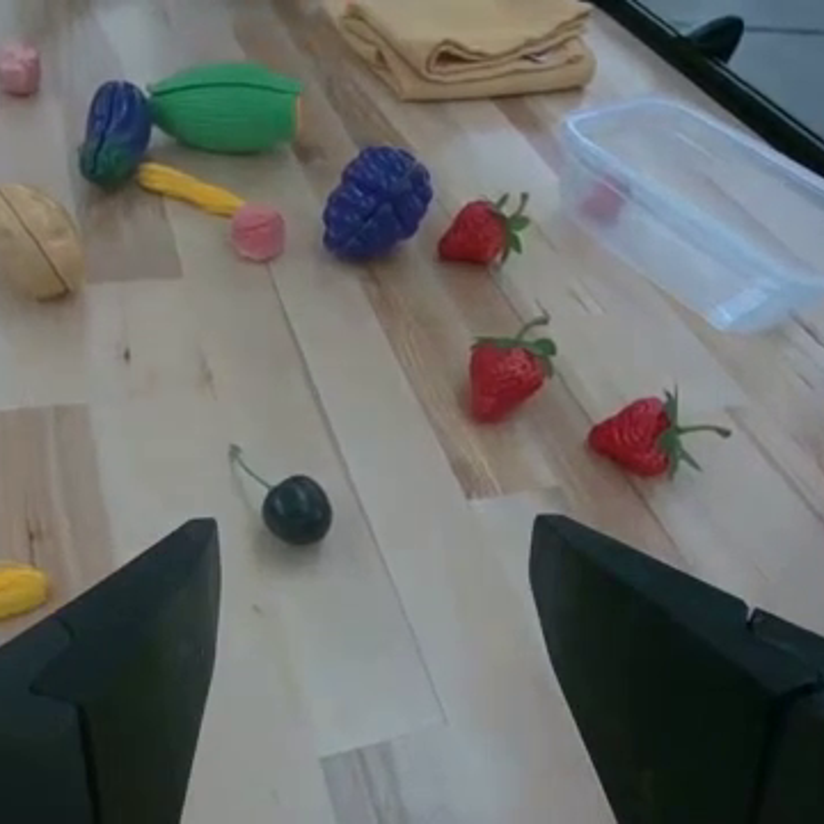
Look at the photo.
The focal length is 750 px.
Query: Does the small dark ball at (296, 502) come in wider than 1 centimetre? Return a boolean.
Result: True
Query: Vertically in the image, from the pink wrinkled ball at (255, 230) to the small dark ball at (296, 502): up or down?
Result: down
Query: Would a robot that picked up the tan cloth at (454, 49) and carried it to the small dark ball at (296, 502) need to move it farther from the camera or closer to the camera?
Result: closer
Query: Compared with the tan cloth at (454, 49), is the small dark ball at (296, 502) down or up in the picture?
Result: down
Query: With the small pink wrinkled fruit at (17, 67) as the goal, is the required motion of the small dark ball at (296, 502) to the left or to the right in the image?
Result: left
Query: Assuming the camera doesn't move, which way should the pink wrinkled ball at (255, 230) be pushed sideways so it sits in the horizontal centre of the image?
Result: right
